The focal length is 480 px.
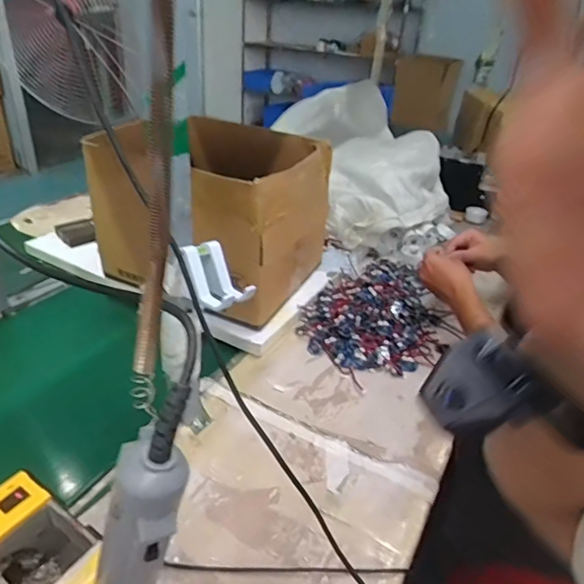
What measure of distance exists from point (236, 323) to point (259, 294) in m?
0.071

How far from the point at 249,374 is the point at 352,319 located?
0.639 ft

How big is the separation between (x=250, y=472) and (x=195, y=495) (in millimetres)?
69

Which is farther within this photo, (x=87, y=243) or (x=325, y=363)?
(x=87, y=243)

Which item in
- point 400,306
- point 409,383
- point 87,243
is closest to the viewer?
point 409,383

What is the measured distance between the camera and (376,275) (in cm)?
97.6

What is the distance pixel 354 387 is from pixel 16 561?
0.466m

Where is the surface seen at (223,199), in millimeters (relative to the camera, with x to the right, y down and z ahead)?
(-98, -132, 684)

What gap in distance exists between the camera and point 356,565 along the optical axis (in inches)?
19.82

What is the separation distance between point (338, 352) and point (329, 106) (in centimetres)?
90.0

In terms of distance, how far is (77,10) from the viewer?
155.2cm

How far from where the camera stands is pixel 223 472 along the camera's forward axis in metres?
0.587

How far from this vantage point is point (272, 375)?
743 millimetres

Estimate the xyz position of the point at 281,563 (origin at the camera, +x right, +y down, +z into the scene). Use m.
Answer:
(-0.011, 0.283, 0.504)

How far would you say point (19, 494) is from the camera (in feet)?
1.271

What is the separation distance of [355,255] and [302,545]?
1.967 ft

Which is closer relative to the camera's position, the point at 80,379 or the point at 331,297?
the point at 80,379

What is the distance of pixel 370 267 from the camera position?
1010 millimetres

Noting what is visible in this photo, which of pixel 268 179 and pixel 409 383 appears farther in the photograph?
pixel 409 383

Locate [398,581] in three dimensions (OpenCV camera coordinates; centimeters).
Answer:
(10.9, 29.8, 49.8)

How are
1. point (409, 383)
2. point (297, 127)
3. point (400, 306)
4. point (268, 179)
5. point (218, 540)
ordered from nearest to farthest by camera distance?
point (218, 540) < point (268, 179) < point (409, 383) < point (400, 306) < point (297, 127)

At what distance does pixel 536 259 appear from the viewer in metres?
0.151

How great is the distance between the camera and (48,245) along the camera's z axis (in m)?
1.001
